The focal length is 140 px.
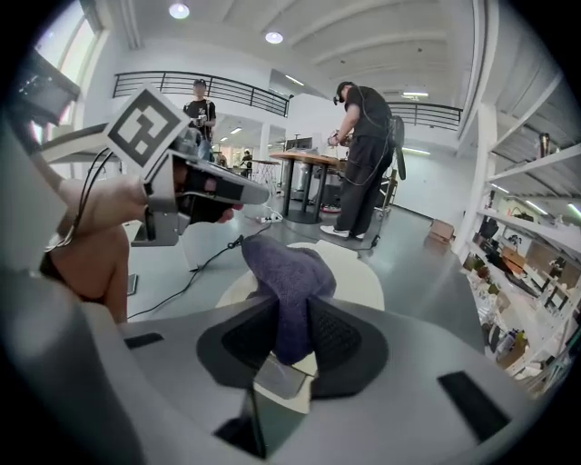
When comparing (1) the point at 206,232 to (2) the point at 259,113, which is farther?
(2) the point at 259,113

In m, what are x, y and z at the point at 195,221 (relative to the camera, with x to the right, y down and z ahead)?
(-0.145, -0.009, 0.183)

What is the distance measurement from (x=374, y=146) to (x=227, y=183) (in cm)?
119.5

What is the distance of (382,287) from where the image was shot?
73.9 centimetres

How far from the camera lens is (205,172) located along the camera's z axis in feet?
0.40

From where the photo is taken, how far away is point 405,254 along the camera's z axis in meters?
1.16

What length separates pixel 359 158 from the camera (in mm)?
976

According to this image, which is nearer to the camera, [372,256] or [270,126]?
[372,256]

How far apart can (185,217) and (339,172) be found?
2.31 meters

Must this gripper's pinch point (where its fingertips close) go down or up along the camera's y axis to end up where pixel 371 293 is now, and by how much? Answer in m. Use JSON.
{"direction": "down", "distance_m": 0.056}

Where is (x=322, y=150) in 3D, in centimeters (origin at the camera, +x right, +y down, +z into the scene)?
(91.9, -226.1, 365.1)

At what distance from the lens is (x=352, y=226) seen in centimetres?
127.4

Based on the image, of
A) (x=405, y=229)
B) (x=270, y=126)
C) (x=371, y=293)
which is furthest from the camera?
(x=270, y=126)

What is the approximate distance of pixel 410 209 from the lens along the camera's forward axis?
4.04 meters

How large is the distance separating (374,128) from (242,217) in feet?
5.13

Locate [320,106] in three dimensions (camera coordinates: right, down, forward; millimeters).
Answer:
(922, -3766, 3399)

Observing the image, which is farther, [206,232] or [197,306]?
[206,232]

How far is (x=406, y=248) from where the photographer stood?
130.1 cm

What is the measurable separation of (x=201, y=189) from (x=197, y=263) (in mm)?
819

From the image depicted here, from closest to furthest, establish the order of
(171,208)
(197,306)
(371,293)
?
(171,208), (371,293), (197,306)

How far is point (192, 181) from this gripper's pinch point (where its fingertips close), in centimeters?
14.2

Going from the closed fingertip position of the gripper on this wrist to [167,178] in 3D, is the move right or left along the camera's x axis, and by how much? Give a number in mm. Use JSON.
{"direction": "left", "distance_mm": 106}

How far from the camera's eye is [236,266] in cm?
78.7

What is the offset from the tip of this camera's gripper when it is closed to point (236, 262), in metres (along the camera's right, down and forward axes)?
(-0.341, 0.172, 0.712)

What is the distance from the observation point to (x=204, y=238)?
1.02 meters

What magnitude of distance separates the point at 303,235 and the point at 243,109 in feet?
17.41

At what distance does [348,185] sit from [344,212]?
24.3cm
